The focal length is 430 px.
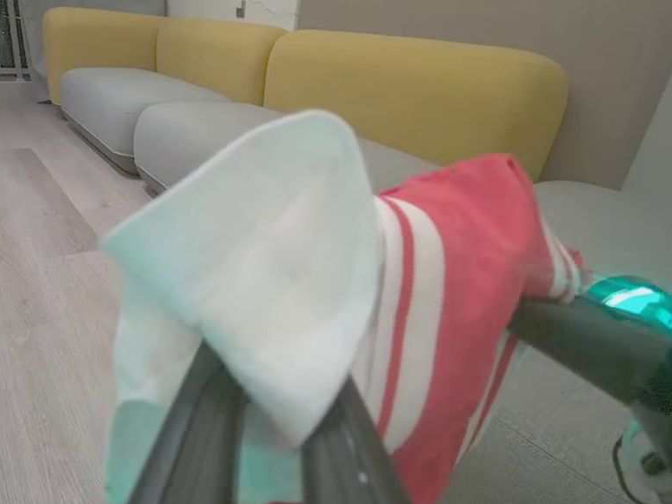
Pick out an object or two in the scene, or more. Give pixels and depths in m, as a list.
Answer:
- yellow-backed sofa (404,87): 1.367 m

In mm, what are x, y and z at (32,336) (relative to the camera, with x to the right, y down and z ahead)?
(-649, 185, 839)

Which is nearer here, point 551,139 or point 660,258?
point 660,258

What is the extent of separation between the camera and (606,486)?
1.284 ft

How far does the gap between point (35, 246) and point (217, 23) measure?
5.025 ft

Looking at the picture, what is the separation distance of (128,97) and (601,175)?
167.1 centimetres

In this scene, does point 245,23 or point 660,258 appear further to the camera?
point 245,23

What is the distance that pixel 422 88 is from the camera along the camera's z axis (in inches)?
52.11

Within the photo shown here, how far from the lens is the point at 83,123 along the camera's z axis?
1956 mm

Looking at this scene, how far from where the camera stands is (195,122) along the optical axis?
4.324 feet

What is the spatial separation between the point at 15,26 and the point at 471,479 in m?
3.796

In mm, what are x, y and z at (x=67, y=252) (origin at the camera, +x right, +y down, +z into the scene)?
(-781, 3, 1148)

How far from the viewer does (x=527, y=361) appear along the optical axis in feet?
1.564

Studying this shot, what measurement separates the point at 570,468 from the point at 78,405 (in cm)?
74.6

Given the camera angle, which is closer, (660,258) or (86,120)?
(660,258)

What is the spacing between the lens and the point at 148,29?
2.385 m

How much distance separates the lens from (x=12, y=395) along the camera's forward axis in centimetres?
70.9

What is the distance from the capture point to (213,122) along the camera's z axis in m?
1.325
